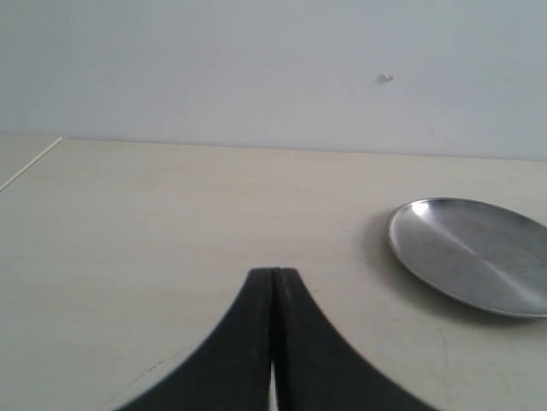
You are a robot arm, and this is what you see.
Input: Range to the spot at pixel column 346, row 37? [millimetres]
Output: 606
Input: From this vantage point, how far off is the plate at column 471, row 256? [millimetres]
Output: 462
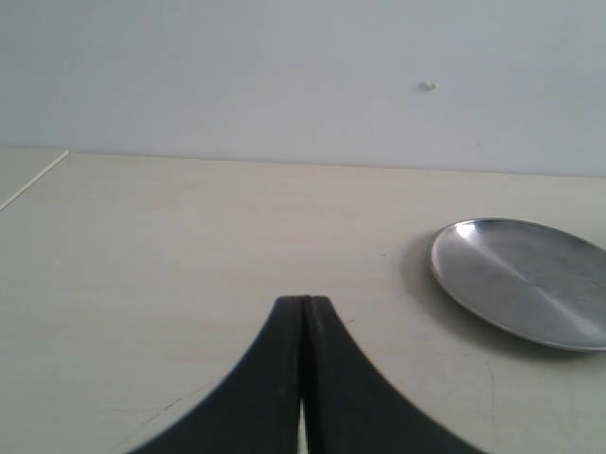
Input: Range to the spot at pixel column 204, row 103? [millimetres]
Output: 658
Input: From this vantage point, how far off is the spot at pixel column 341, row 427? [millimetres]
Output: 64
